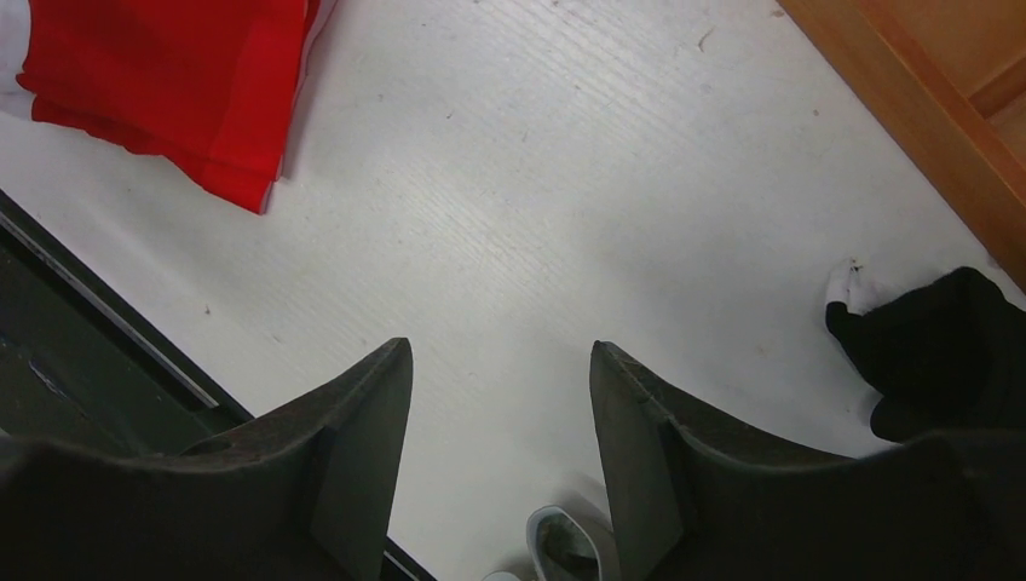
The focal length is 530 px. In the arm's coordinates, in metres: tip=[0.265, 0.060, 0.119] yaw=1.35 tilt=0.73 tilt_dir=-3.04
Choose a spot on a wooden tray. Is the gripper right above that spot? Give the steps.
Wooden tray: at (963, 127)
Where the gripper would land: (564, 284)
Gap right in the picture ≈ 0.134 m
Gap up in the picture ≈ 0.066 m
Picture right, in the arm's axes = (cos(yaw), sin(yaw)) = (cos(1.35), sin(1.35)) = (0.219, 0.976)
Picture up, in the arm's axes = (-sin(yaw), cos(yaw)) = (-0.976, 0.219)
Move = gap right · picture right + gap up · picture up = 0.134 · (0.219, 0.976) + 0.066 · (-0.976, 0.219) = (-0.035, 0.145) m
Target = tip + move = (0.265, 0.060) + (-0.035, 0.145) = (0.230, 0.205) m
Distance to move = √((-0.035)² + 0.145²) = 0.149 m
Lined up (within 0.02 m)? 0.149 ≥ 0.02, so no
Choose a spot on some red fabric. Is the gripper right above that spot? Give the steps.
Red fabric: at (165, 75)
Where the gripper would land: (564, 284)
Gap right in the picture ≈ -0.215 m
Gap up in the picture ≈ 0.104 m
Picture right, in the arm's axes = (cos(yaw), sin(yaw)) = (cos(1.35), sin(1.35)) = (0.219, 0.976)
Picture up, in the arm's axes = (-sin(yaw), cos(yaw)) = (-0.976, 0.219)
Move = gap right · picture right + gap up · picture up = -0.215 · (0.219, 0.976) + 0.104 · (-0.976, 0.219) = (-0.149, -0.187) m
Target = tip + move = (0.265, 0.060) + (-0.149, -0.187) = (0.116, -0.127) m
Distance to move = √((-0.149)² + (-0.187)²) = 0.239 m
Lined up (within 0.02 m)? 0.239 ≥ 0.02, so no
